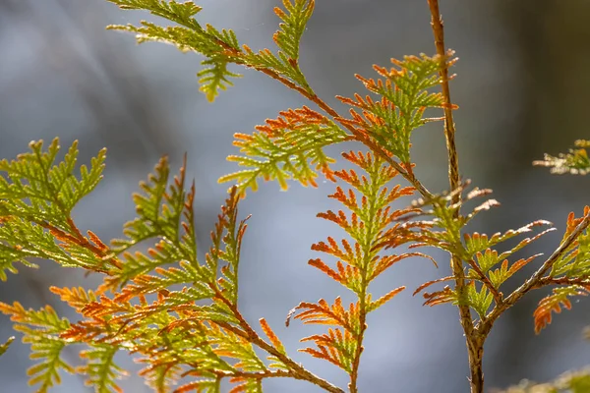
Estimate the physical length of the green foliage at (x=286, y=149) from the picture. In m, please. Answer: My estimate is 0.042 meters.
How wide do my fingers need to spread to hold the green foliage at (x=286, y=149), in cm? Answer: It measures about 2.3 centimeters.
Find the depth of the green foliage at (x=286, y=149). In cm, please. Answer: Close to 27.4 centimeters.
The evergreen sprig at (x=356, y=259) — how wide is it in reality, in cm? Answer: Somewhere near 3.8 centimeters.
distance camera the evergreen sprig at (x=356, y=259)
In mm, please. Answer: 281 millimeters or so.
